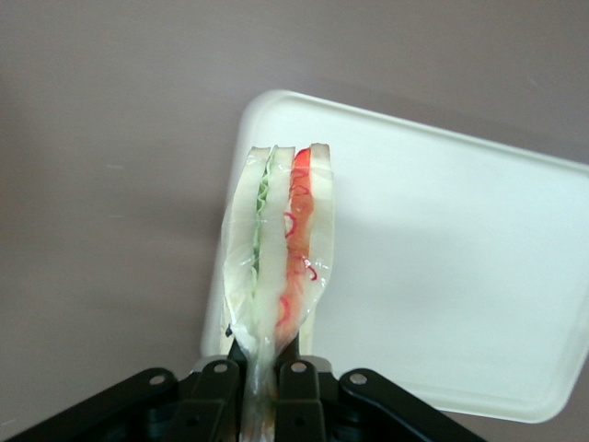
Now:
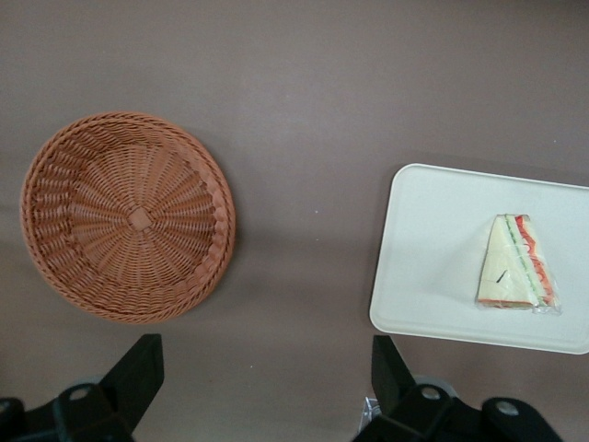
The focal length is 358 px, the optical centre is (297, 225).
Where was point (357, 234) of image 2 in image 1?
[188, 212]
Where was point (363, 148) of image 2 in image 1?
[199, 58]
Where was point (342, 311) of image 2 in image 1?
[164, 340]
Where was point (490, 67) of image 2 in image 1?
out of view
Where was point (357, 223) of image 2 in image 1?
[188, 193]
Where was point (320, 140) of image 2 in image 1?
[119, 33]
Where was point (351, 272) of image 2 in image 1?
[177, 276]
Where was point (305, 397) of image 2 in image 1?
out of view
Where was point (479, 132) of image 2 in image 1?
[406, 50]
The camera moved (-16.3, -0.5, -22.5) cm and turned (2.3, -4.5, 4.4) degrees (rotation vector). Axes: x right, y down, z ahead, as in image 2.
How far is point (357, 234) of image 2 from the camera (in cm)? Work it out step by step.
Match in image 1: (188, 212)
Lens distortion: small
Without the rotation = (188, 212) rotated by (-2.3, 4.5, -4.4) degrees = (218, 234)
Shift in x = 218 - 357 = -139 px
Pixels from centre = 218 - 297 = -79 px
Depth = (focal length × move right - pixels from centre × move ahead) / shift = (358 × (-16.3) - (-79) × (-22.5)) / (-139) = (-5835.4 - 1777.5) / (-139) = -7612.9 / (-139) = 54.8 cm
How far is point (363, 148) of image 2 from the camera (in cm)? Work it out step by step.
Match in image 1: (199, 58)
Lens distortion: small
Without the rotation = (199, 58) rotated by (-2.3, 4.5, -4.4) degrees = (219, 85)
Shift in x = 219 - 363 = -144 px
Pixels from centre = 219 - 297 = -78 px
Depth = (focal length × move right - pixels from centre × move ahead) / shift = (358 × (-16.3) - (-78) × (-22.5)) / (-144) = (-5835.4 - 1755) / (-144) = -7590.4 / (-144) = 52.7 cm
